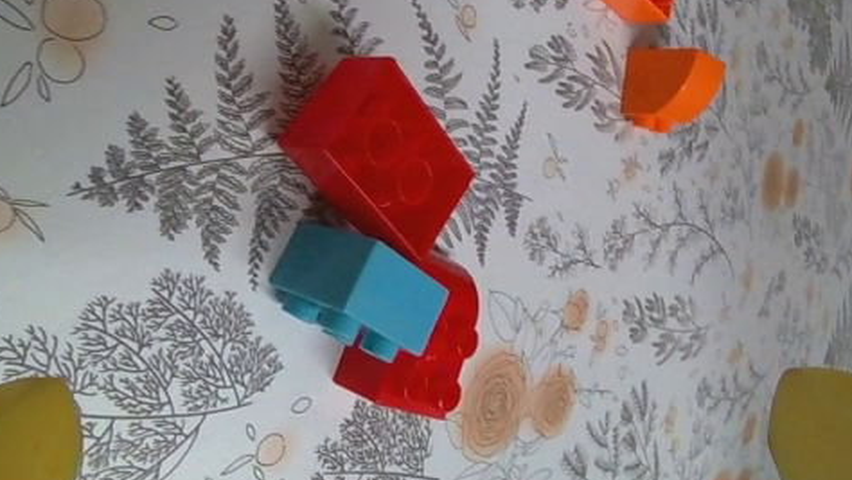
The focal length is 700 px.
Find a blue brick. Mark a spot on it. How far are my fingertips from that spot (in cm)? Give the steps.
Where the fingertips would meet: pixel (424, 404), depth ≈ 9.4 cm
Blue brick: pixel (338, 281), depth ≈ 16.8 cm
Forward = object depth − fingertip depth = 16.8 − 9.4 = 7.4 cm
Right of the fingertips ≈ -1.9 cm
Down from the fingertips ≈ -0.3 cm
Straight-line distance = √(forward² + right² + down²) = √(7.4² + (-1.9)² + (-0.3)²) = 7.6 cm
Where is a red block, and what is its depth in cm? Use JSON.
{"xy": [365, 139], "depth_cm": 17.5}
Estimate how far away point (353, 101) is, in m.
0.17
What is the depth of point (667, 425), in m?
0.37
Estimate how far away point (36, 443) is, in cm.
8.5
